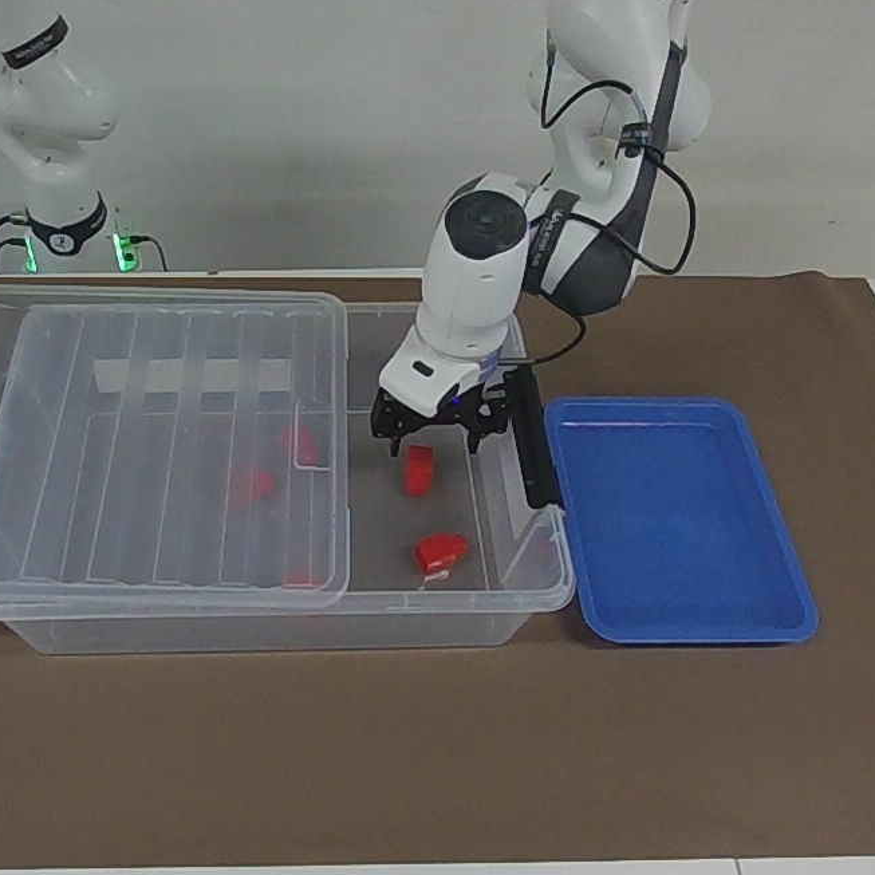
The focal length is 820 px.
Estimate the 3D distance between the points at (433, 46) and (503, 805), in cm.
137.9
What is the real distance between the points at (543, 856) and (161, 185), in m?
1.550
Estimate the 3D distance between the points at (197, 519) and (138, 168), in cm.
125.5
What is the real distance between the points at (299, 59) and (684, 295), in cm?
88.2
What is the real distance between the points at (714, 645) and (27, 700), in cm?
74.8
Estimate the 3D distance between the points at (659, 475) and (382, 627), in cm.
41.7
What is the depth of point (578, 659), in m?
0.908
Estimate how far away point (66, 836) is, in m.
0.795
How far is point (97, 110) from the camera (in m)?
1.096
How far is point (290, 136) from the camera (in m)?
1.765
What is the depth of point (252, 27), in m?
1.558
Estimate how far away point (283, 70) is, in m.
1.631
